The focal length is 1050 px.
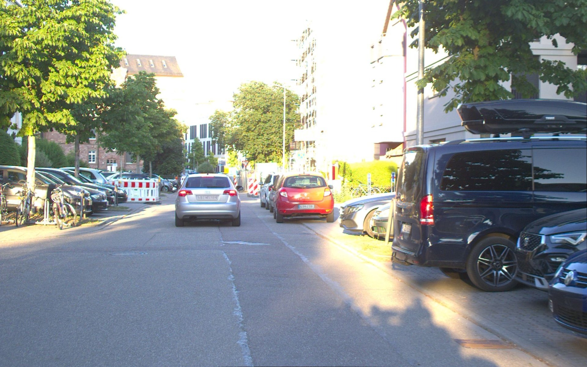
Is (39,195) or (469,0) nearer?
(469,0)

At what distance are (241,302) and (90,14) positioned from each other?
1702cm

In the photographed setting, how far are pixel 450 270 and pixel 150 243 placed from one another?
1049 centimetres

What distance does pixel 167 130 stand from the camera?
232ft

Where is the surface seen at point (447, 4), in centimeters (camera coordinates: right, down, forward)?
(270, -300, 1808)

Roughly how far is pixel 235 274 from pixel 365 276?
198cm

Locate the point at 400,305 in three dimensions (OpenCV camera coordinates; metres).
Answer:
(1.30, 1.49, 12.52)

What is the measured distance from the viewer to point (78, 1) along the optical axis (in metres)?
29.2

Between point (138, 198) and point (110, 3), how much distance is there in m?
13.7

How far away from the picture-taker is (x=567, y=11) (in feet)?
58.5

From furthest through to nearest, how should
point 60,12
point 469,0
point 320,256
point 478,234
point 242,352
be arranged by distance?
point 60,12, point 320,256, point 469,0, point 478,234, point 242,352

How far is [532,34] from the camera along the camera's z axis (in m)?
18.0

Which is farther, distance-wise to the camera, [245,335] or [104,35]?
[104,35]

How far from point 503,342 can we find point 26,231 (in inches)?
698

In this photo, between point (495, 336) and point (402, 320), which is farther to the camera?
point (402, 320)

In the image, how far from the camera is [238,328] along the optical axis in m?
10.2

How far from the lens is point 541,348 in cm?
937

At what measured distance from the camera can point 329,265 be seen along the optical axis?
17.9 meters

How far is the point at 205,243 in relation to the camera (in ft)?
72.5

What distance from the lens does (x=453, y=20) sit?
20302 millimetres

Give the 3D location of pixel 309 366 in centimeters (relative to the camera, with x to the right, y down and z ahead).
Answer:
(14, 148, 835)

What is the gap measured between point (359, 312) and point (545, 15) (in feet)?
26.1

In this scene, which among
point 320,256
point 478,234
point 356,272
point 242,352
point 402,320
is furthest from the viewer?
point 320,256
